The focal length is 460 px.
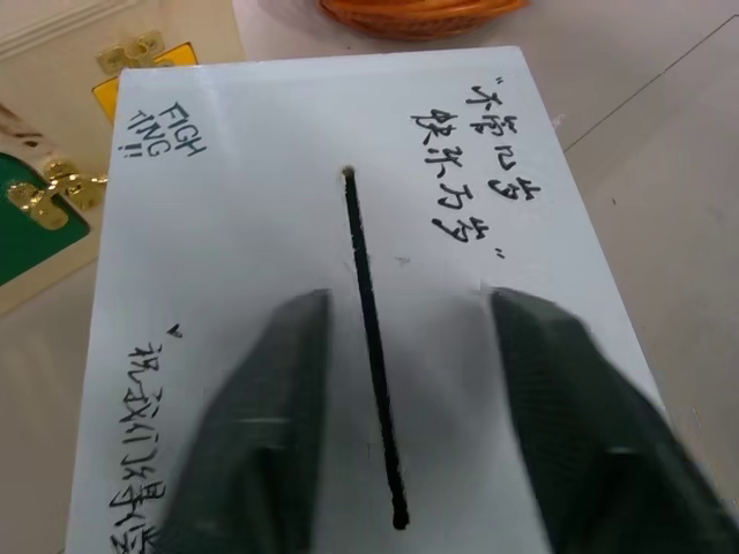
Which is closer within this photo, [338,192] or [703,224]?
[338,192]

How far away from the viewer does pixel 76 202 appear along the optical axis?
0.684 ft

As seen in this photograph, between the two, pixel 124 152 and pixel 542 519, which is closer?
pixel 542 519

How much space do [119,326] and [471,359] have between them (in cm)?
8.2

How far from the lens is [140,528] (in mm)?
86

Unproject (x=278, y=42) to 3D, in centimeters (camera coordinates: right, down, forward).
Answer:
(-6.9, -17.6, 33.6)

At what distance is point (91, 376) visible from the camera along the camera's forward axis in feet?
0.33

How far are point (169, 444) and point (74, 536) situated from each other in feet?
0.07

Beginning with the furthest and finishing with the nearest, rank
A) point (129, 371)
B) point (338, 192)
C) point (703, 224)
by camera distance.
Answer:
point (703, 224), point (338, 192), point (129, 371)

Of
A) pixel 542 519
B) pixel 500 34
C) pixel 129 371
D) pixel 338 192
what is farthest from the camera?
pixel 500 34

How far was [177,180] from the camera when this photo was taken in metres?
0.12

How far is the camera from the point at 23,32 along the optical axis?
0.15 m

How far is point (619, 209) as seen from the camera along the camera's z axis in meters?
0.28

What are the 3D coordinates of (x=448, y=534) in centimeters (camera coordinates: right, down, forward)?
(1.5, 5.1, 8.9)

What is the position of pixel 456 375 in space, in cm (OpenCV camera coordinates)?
(2.0, 2.3, 10.5)

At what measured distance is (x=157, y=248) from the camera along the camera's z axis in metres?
0.11

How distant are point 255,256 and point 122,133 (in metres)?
0.07

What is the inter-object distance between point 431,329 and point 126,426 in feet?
0.23

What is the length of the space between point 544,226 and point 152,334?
104 millimetres

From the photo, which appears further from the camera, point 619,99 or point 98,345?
point 619,99

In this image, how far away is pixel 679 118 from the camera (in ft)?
1.04

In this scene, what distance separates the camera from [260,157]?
0.424 feet

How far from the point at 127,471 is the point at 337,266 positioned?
0.208ft
